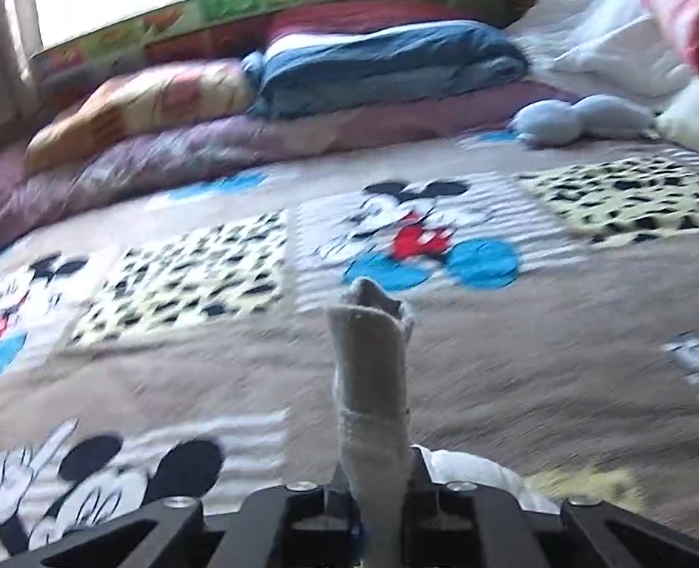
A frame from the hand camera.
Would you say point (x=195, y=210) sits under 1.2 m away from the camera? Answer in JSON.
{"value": true}
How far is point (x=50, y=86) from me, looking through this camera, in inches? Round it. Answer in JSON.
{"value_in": 54}
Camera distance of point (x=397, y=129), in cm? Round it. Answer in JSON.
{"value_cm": 105}
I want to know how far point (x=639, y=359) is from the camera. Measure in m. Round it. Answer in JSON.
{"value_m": 0.38}
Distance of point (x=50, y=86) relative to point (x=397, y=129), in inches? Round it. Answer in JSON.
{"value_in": 41}
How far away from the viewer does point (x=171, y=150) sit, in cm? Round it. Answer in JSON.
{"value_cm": 109}
